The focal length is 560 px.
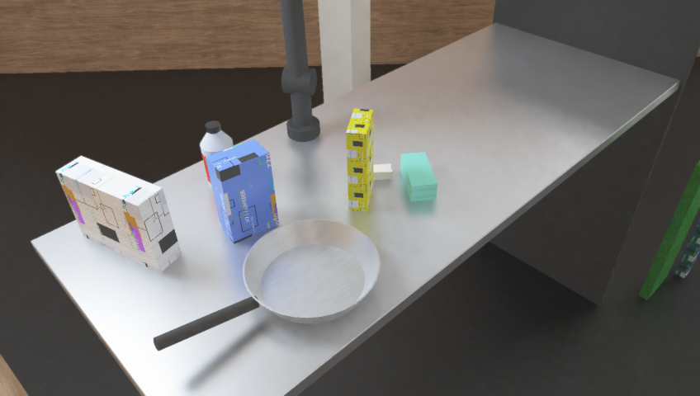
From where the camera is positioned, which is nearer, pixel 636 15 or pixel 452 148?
pixel 452 148

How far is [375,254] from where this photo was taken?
1.005 metres

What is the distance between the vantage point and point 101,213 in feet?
3.357

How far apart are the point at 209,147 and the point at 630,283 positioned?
182.4cm

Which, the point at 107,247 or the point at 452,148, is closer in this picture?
the point at 107,247

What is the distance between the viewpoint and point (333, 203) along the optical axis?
118.6 cm

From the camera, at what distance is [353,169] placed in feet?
3.608

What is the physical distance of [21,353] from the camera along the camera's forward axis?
6.721 feet

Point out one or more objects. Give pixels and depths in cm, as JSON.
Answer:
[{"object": "pan", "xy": [298, 276], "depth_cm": 101.8}, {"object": "box", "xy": [120, 212], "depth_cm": 98.2}]

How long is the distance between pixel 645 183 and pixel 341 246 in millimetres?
1203

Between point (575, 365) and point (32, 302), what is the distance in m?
2.068

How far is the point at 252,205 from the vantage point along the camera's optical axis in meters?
1.072

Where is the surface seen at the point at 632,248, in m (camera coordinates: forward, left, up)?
(2.394, -1.200, -0.215)

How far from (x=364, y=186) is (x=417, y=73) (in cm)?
65.2

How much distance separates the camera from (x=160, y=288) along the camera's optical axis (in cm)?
101.0

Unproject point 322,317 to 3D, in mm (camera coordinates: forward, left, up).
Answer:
(900, 44, -190)

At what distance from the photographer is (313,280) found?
1.009m

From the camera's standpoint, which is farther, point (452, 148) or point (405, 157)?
point (452, 148)
